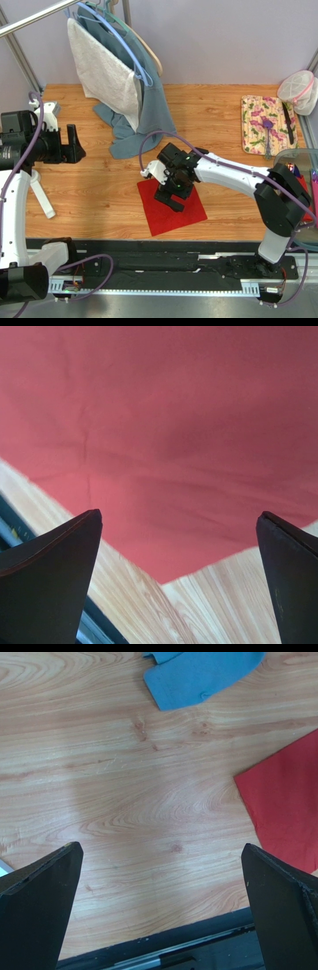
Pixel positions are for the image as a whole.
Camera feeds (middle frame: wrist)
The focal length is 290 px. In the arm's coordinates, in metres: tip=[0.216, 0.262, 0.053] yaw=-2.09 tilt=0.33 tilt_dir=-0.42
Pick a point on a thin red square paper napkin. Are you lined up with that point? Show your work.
Thin red square paper napkin: pixel (184, 425)
Spot straight below the gripper: (179, 481)
Gap right in the image ≈ 0.003 m
Gap up in the image ≈ 0.037 m
Image right, in the arm's axes = (cos(yaw), sin(yaw)) = (cos(-2.09), sin(-2.09)) = (-0.496, -0.868)
Image up, in the arm's axes = (-sin(yaw), cos(yaw)) = (0.868, -0.496)
Move = gap right × image right + gap up × image up = 0.003 × (-0.496, -0.868) + 0.037 × (0.868, -0.496) = (0.031, -0.021) m
New position = tip + move = (0.216, 0.262) + (0.031, -0.021) = (0.247, 0.241) m
Length of the move = √(0.031² + (-0.021)²) = 0.037 m
Lined up (within 0.02 m)? 0.037 ≥ 0.02, so no
